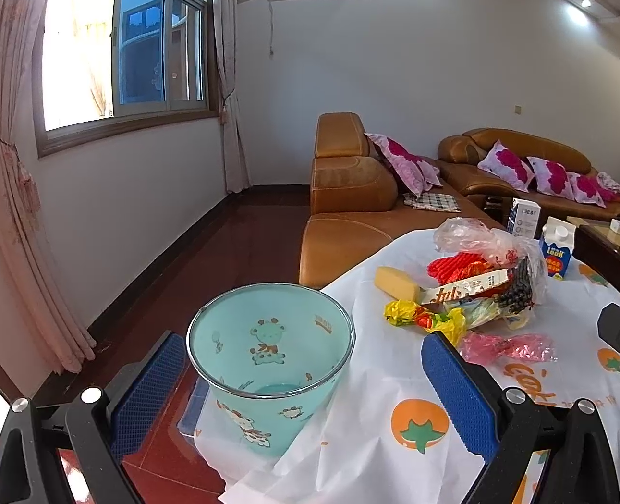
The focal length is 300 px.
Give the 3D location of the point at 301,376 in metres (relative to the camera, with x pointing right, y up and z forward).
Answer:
(-0.015, -0.236, 0.527)

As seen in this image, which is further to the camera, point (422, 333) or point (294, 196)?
point (294, 196)

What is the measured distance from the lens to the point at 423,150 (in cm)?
264.2

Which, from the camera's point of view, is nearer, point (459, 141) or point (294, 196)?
point (459, 141)

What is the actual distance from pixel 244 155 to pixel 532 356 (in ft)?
9.203

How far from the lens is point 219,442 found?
0.419 metres

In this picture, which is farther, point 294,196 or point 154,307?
point 294,196

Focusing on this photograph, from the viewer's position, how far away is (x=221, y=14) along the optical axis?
1.820m

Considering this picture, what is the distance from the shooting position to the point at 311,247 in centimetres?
111.4

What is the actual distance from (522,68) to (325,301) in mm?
3424

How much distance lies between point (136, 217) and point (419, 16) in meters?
2.945

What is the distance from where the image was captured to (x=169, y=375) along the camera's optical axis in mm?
91

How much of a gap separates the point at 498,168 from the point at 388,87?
1.240 meters

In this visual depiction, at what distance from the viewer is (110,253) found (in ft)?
3.860

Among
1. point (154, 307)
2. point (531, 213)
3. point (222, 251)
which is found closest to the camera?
point (531, 213)

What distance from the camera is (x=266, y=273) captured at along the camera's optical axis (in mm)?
1709

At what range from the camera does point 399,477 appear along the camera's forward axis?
21.8 centimetres

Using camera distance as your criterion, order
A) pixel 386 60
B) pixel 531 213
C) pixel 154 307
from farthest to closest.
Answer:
pixel 386 60
pixel 154 307
pixel 531 213

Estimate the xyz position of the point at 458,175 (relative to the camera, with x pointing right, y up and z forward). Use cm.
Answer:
(117.1, 60.3, 207.6)

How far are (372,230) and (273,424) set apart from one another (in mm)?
951

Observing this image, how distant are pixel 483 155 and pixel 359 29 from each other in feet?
5.346

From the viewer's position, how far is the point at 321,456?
267 millimetres

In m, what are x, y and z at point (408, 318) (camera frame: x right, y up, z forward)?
(0.121, -0.081, 0.345)
